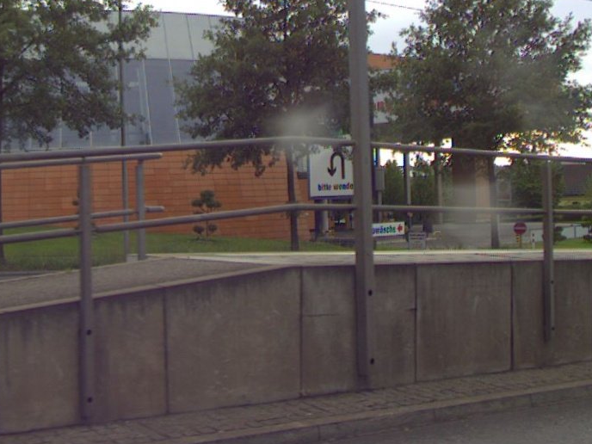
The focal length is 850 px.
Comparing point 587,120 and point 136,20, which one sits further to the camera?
point 587,120

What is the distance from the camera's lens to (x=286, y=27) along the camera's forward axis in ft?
108

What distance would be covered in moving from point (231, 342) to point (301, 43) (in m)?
25.8

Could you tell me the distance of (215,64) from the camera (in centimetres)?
3258

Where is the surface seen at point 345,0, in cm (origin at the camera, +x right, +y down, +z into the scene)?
(35, -162, 658)

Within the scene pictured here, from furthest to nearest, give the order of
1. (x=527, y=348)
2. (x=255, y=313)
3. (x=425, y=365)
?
(x=527, y=348)
(x=425, y=365)
(x=255, y=313)

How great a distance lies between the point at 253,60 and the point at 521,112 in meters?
10.9

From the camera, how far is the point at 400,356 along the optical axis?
7087 mm

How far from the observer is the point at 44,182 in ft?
132

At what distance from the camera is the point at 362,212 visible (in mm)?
6633

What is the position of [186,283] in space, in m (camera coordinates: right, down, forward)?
(-0.74, 0.40, 5.70)

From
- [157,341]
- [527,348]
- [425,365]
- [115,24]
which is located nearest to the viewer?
[157,341]

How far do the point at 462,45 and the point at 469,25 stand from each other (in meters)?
0.82

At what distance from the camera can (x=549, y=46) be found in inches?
1497

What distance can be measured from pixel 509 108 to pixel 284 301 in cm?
3147

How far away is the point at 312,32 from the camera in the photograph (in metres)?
30.2

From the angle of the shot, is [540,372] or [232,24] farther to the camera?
[232,24]

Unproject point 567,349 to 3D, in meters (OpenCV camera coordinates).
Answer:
(2.46, 1.14, 8.54)

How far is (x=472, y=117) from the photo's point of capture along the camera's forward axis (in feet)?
121

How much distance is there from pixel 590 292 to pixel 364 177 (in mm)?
3167

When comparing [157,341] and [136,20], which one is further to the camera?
[136,20]

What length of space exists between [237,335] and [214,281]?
0.42 meters

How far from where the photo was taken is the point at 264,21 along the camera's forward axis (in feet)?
104
